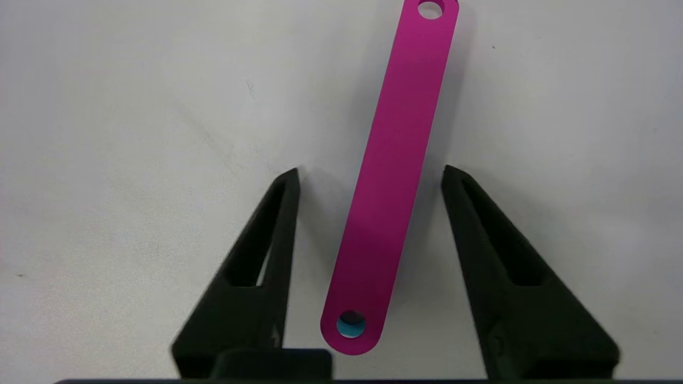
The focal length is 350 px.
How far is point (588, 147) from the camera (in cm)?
12.9
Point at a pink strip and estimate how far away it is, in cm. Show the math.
Location: (361, 286)
Opposite edges: (361, 167), (418, 181)
Span in the image = sqrt((418 - 361)**2 + (181 - 167)**2) = 59 px
Actual span ~ 2.0 cm
Distance from the camera = focal length * actual span / span in the image = 350 * 2.0 / 59 = 11.9 cm
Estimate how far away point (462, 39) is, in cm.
13.6
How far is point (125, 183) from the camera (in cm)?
13.2
